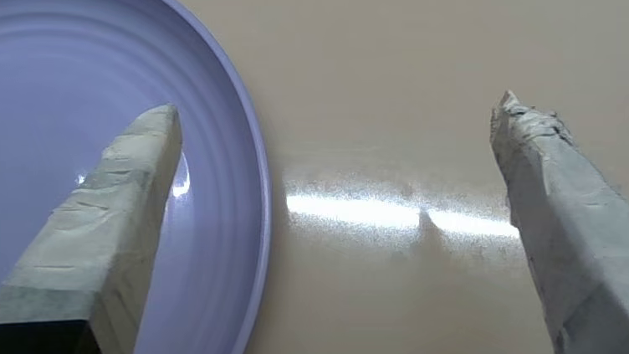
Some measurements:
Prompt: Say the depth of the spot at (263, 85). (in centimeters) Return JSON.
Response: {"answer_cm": 20}

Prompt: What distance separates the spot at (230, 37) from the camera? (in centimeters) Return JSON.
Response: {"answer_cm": 21}

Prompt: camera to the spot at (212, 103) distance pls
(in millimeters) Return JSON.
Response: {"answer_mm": 187}

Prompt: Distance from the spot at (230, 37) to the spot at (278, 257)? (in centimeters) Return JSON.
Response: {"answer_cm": 9}

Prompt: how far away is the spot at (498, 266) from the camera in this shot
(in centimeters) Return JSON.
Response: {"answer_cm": 18}

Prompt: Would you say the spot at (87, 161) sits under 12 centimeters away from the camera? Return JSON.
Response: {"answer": false}

